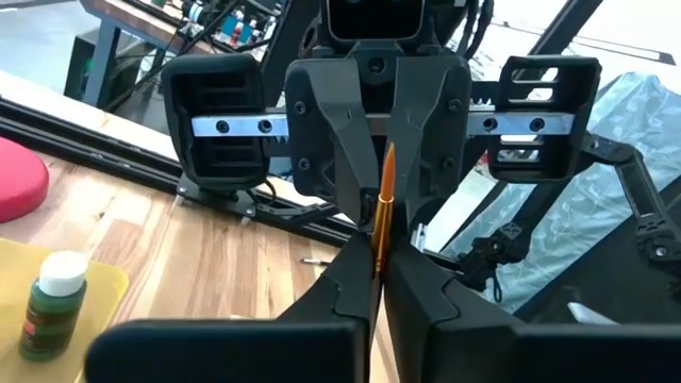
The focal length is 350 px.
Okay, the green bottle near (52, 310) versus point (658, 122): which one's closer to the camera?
the green bottle near (52, 310)

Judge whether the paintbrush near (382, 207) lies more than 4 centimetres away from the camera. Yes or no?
yes

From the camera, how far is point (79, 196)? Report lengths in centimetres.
44.6 centimetres

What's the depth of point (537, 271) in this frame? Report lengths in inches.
82.2 inches

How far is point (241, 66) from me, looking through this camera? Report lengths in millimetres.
154 millimetres

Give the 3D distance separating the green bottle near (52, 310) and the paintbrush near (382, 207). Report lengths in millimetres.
296 millimetres

